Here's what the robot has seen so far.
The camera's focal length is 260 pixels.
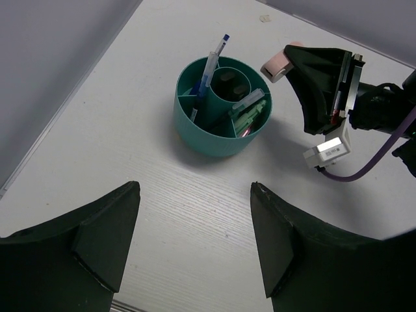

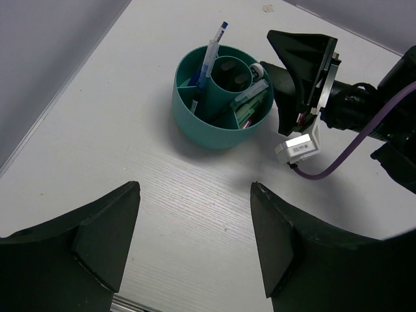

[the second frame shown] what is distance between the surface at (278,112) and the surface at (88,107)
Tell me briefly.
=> Roughly 305 mm in a straight line.
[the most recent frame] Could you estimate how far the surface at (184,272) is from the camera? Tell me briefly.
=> It's roughly 358 mm from the lens.
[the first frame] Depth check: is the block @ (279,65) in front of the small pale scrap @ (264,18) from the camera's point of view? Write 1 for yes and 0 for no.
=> 1
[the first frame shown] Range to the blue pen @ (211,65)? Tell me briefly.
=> 327 mm.
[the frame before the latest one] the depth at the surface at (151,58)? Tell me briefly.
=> About 499 mm from the camera.
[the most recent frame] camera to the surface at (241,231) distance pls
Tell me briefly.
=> Approximately 394 mm.
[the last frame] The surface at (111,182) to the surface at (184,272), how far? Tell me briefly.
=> It's about 167 mm.
